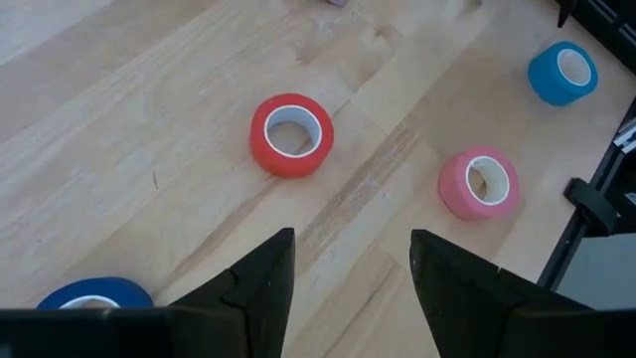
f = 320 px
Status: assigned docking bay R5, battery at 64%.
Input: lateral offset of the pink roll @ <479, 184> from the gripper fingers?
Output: 13.4 cm to the right.
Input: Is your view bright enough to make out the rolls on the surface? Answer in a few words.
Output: Yes, bright enough
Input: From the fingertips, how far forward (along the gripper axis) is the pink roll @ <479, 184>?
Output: 17.7 cm ahead.
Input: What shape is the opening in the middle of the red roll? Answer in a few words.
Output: Round
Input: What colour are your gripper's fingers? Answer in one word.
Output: Black
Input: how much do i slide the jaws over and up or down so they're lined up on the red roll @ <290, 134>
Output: That's 3.5 cm to the left and 0.2 cm up.
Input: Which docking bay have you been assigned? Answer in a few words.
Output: Docking bay R5
